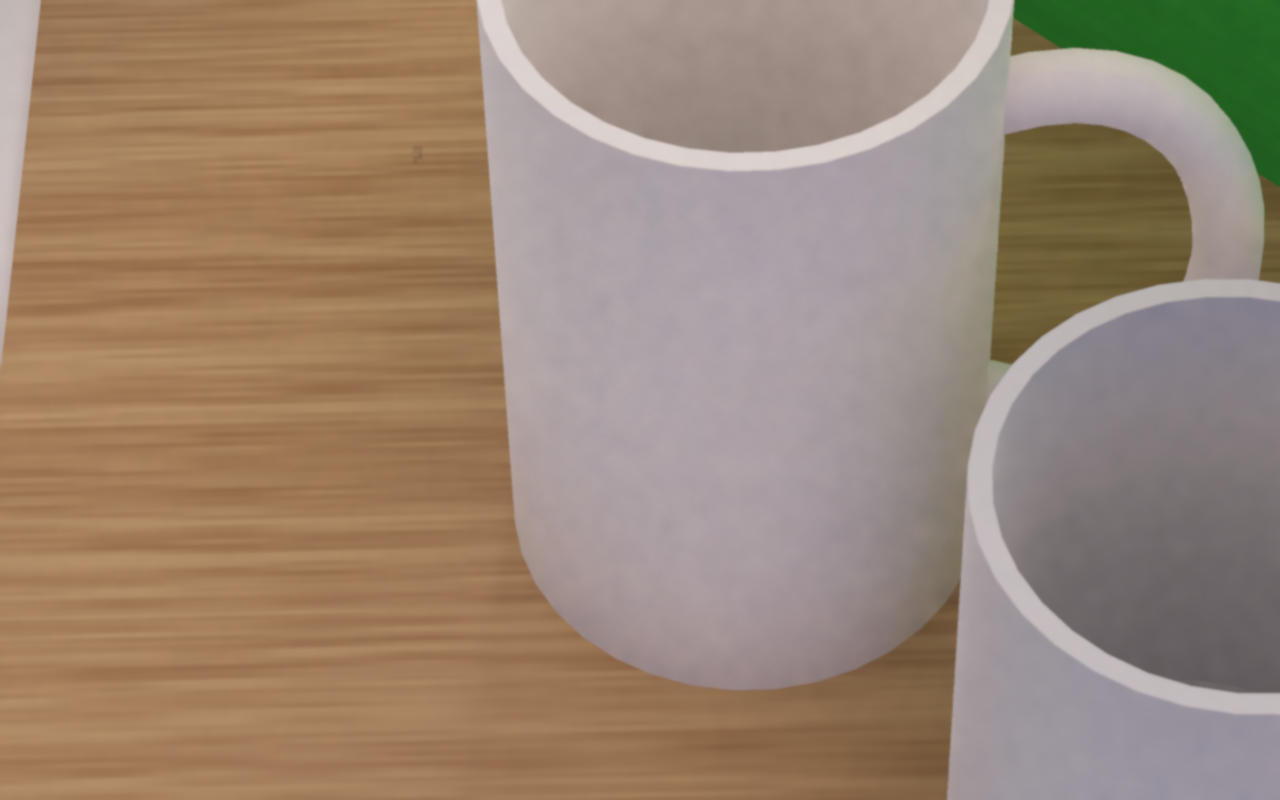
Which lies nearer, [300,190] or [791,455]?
[791,455]

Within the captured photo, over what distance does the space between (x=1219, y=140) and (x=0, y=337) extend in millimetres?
204

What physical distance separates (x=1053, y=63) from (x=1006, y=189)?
117 millimetres

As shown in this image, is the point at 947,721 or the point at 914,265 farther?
the point at 947,721

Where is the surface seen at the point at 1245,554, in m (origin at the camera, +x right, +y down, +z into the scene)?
(0.084, 0.021, 0.587)

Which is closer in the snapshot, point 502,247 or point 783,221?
point 783,221

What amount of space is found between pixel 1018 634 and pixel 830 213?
0.197 ft

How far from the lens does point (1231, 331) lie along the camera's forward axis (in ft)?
1.807

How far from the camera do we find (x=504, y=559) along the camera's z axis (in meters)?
0.633

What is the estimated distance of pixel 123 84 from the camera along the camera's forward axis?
69.6cm

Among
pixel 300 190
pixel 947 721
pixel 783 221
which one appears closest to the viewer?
pixel 783 221

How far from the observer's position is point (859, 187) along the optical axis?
53.7 cm

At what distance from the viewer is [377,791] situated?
607mm

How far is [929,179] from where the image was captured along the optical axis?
0.544 metres

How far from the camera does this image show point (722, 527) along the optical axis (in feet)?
1.926

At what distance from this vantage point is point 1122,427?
563 millimetres

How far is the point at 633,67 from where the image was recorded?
1.989ft

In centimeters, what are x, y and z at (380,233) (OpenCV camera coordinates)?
(-4.1, -2.6, 67.4)

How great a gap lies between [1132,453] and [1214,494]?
1.6 cm

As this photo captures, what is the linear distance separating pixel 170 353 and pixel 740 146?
9.9 centimetres

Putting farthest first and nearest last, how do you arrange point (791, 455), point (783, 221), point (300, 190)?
point (300, 190) → point (791, 455) → point (783, 221)

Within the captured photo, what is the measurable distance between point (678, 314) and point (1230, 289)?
0.234 feet

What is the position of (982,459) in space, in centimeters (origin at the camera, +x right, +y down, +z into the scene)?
(4.3, 0.7, 53.0)
